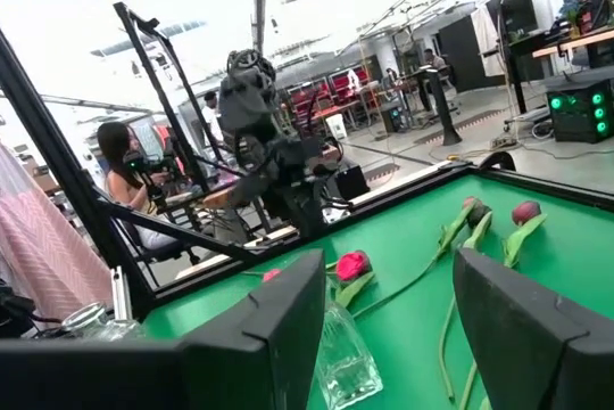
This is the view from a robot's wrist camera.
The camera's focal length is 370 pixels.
In the wrist camera, up or down from the end effector centerline, how far is the stem at [444, 335]?
A. up 19.8 centimeters B. down 19.8 centimeters

B

Please report the left/right offset of the leaf at [515, 240] from the gripper.
A. left 19.0 centimeters B. right 19.0 centimeters

B

hmm, the stem at [444, 335]... left of my hand or right?
A. left B. right

B

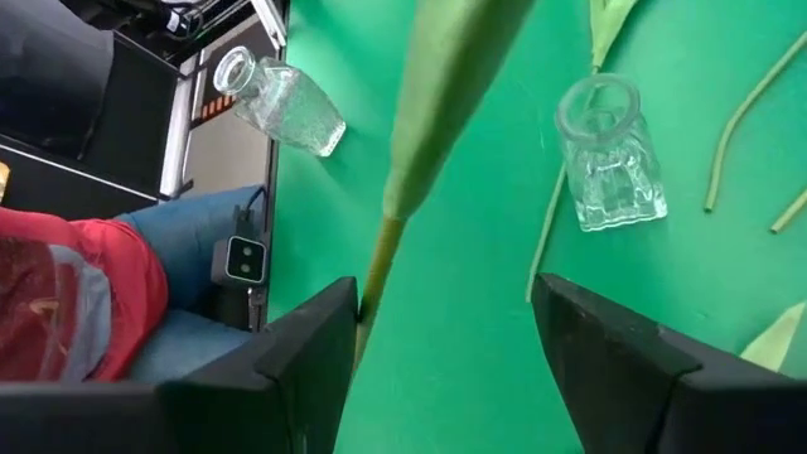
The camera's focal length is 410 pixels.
Please report the left/right offset of the stem at [710, 196] from the gripper.
A. right 18.0 centimeters B. left 18.0 centimeters

A

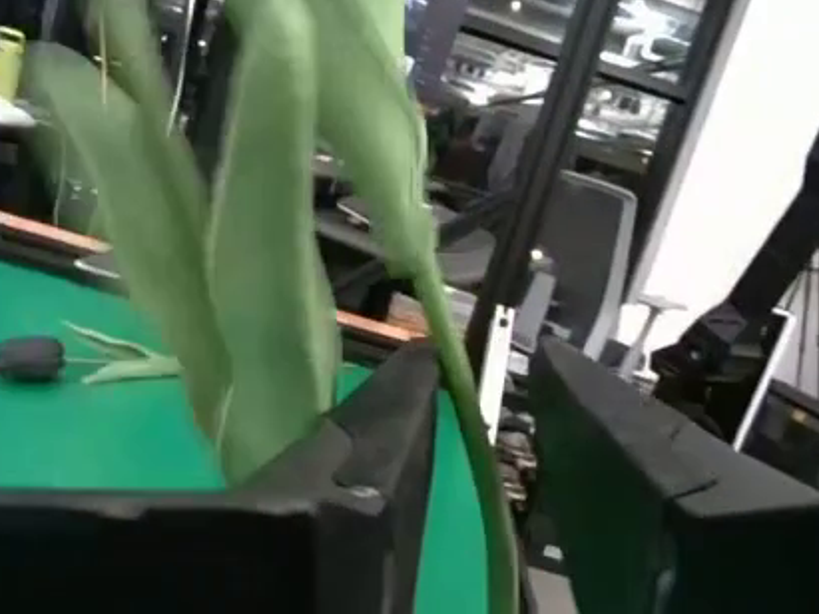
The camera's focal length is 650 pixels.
Please report the left/right offset of the long green leaf at [272, 296] from the gripper.
A. right 3.4 centimeters B. left 3.4 centimeters

B

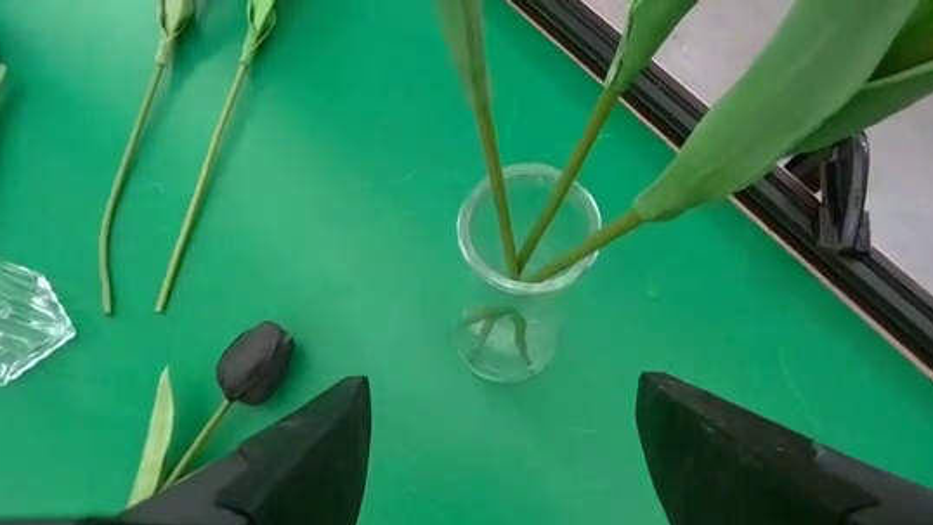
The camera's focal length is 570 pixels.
Please report the left/right offset of the thin green stem at [241, 70] from the gripper.
A. left 14.8 centimeters B. right 14.8 centimeters

A

